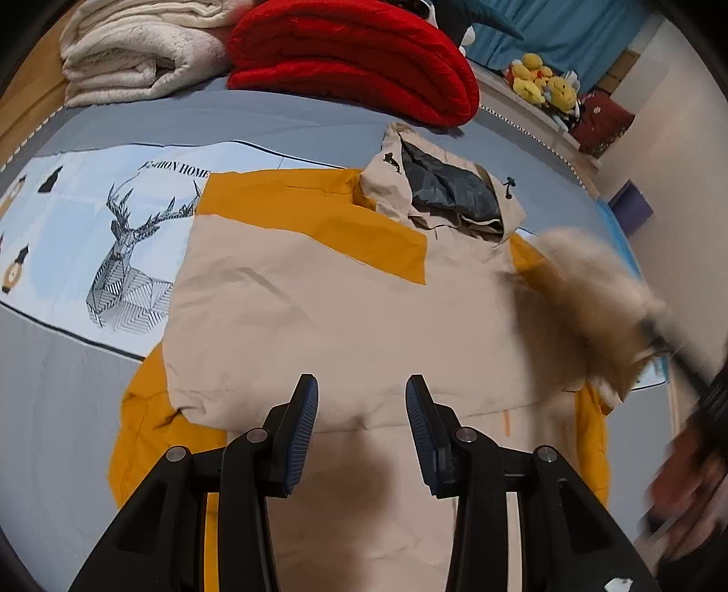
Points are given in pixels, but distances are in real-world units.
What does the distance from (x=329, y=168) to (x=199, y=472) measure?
1.203 ft

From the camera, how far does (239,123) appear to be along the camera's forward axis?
36.5 cm

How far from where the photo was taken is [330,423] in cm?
20.9

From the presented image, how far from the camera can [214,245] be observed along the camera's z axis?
0.220m

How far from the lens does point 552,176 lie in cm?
74.2

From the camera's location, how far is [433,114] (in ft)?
1.671

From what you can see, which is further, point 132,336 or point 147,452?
point 132,336

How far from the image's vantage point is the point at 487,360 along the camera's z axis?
281 millimetres

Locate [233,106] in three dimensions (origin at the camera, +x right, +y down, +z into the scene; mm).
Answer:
(-247, -383, 386)

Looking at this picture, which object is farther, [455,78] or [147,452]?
[455,78]

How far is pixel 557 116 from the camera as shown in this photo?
2.750 ft

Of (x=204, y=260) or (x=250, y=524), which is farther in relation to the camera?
(x=204, y=260)

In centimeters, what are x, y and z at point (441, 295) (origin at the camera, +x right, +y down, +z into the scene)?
(8.5, -1.5, 29.7)

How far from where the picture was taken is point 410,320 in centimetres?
27.1

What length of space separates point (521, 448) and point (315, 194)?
371 mm

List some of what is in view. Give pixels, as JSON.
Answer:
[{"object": "cream blanket", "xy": [137, 50]}, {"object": "red folded blanket", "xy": [355, 59]}]

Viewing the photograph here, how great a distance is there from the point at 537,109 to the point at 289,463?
138.1 centimetres

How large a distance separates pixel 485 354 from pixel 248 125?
1.623 feet
